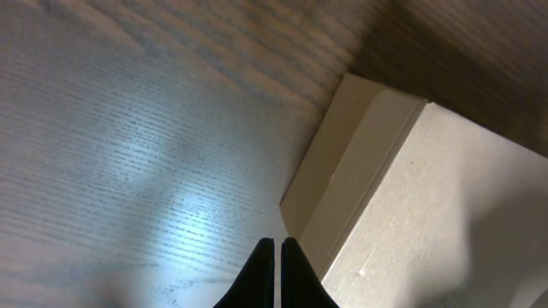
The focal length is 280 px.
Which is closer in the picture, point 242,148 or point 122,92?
point 122,92

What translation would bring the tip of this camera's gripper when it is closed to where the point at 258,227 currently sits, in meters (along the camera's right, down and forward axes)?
(-0.016, 0.036, 0.172)

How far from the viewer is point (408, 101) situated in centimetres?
14.6

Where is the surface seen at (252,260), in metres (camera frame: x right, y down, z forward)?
(-0.007, 0.029, 0.075)

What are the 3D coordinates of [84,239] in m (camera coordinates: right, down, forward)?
(-0.166, 0.073, 0.237)

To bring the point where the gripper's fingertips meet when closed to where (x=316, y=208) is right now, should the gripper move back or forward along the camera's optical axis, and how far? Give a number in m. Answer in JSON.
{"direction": "forward", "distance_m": 0.101}

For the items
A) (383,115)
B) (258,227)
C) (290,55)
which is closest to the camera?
(383,115)

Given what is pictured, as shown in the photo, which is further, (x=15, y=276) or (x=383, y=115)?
(x=15, y=276)

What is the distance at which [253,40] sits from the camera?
0.650 feet

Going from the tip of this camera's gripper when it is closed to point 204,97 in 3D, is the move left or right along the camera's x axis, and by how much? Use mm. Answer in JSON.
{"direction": "left", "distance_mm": 53}

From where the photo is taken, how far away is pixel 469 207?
0.529ft

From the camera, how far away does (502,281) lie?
7.86 inches

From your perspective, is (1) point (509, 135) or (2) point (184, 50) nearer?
(2) point (184, 50)

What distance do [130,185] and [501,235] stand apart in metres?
0.270

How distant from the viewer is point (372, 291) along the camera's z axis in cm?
17.5

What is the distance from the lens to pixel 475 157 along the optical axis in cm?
14.7

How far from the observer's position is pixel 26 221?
0.221 metres

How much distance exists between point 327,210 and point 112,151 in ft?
0.545

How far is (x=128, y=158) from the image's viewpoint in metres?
0.216

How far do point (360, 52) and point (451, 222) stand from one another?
13.6cm

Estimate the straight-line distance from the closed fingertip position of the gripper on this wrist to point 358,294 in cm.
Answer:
10.9

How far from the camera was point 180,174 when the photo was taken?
230 mm

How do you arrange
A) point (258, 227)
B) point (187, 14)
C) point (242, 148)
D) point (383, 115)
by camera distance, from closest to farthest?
point (383, 115), point (187, 14), point (242, 148), point (258, 227)

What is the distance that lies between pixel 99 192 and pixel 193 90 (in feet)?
0.374

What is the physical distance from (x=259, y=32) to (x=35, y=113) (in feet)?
0.542

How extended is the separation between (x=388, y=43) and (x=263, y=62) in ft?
0.328

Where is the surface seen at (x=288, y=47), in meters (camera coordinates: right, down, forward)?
(0.009, -0.079, 0.204)
